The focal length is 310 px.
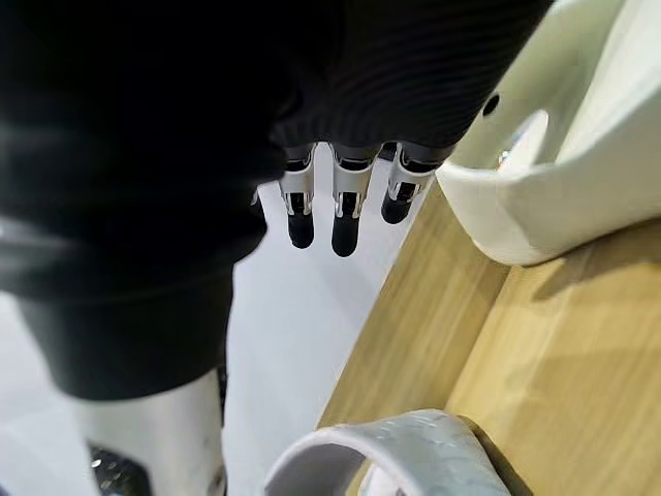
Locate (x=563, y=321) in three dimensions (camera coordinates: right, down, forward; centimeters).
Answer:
(10.2, 2.6, 13.1)

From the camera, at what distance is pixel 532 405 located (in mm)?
126

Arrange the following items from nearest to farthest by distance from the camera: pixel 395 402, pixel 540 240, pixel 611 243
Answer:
pixel 611 243
pixel 540 240
pixel 395 402

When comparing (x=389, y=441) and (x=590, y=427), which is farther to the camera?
(x=389, y=441)

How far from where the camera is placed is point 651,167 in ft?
0.329

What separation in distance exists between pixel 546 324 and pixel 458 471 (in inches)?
2.99

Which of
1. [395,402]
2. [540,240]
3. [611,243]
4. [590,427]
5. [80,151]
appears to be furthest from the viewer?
[395,402]

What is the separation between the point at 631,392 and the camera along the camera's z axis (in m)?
0.088

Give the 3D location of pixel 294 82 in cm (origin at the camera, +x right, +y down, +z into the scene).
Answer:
(-0.4, -2.9, 5.0)

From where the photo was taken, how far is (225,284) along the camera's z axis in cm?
6.2

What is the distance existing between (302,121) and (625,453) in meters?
0.119

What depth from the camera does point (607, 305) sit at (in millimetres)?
111

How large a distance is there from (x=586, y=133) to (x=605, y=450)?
0.501 feet

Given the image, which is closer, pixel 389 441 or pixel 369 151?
pixel 369 151

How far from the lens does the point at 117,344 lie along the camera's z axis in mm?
52

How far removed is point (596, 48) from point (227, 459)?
17.08 inches

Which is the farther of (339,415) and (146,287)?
(339,415)

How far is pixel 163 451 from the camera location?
62 millimetres

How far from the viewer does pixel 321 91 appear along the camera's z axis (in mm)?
56

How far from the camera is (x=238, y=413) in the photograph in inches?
12.72

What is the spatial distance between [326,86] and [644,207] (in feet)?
0.425

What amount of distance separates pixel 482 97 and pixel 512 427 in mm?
134

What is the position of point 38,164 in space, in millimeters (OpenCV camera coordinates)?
(-35, -12, 38)
